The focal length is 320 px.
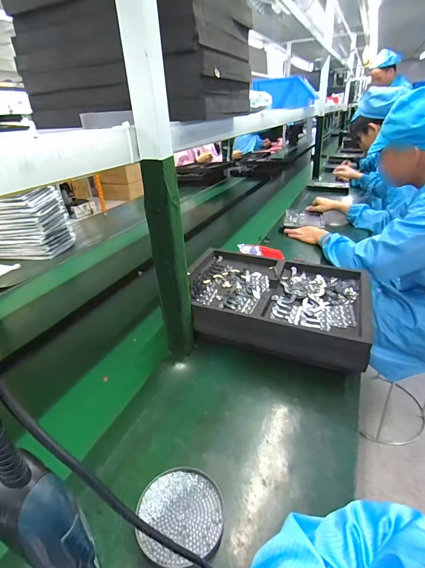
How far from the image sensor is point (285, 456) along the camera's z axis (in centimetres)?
48.0

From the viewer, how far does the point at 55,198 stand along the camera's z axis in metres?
1.286

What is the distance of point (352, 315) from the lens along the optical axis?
2.195 ft

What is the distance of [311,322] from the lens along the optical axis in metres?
0.656

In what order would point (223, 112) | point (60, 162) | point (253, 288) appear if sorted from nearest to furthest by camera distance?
point (60, 162) < point (223, 112) < point (253, 288)

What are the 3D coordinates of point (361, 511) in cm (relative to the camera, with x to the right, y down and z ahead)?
(17.0, 25.8, 35.9)

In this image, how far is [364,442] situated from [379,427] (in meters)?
0.286

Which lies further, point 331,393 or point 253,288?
point 253,288

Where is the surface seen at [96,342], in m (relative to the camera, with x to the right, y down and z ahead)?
(-0.296, 0.150, 0.807)

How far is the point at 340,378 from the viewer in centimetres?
59.8

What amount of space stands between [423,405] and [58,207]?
1.722 meters

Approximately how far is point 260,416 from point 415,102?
93.3 cm

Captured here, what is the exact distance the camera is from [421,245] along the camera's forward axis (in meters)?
0.901

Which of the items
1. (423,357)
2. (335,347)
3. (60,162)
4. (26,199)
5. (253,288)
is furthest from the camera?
(26,199)

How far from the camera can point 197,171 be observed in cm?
248.7

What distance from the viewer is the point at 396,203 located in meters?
1.419

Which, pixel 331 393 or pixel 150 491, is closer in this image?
pixel 150 491

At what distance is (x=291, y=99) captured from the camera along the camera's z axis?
1.723m

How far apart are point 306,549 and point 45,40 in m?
0.879

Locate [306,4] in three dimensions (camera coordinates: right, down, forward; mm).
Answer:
(625, -1858, 2102)

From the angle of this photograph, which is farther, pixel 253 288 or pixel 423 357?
pixel 423 357

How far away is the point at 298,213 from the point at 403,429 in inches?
42.03

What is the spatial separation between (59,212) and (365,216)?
1.349 metres
